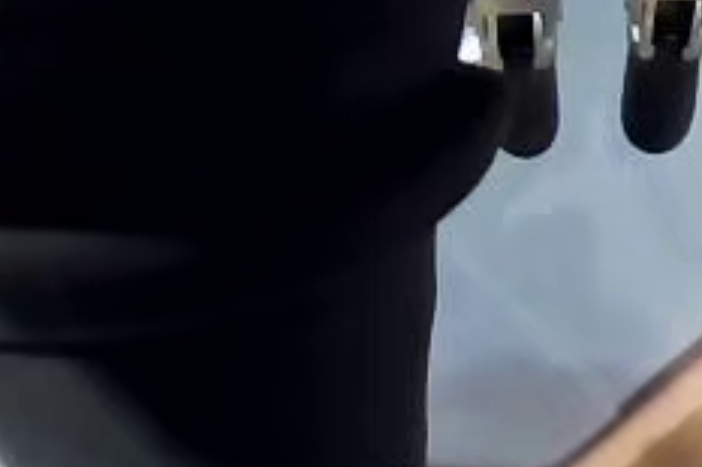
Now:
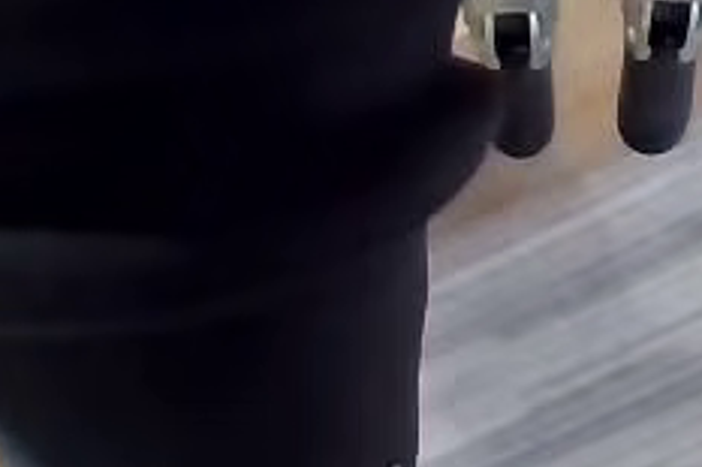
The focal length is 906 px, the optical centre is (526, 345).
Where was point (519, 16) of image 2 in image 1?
on the gripper
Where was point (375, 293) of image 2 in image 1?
on the gripper
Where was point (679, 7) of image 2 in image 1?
on the gripper
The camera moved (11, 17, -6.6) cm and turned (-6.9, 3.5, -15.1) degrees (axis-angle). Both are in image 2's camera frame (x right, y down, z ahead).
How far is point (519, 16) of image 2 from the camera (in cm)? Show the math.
Same point in image 1: it moves with the camera, so can't triangulate
Depth ≈ 15.6 cm
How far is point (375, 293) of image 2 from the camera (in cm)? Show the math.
Same point in image 1: it moves with the camera, so can't triangulate
Depth ≈ 5.9 cm
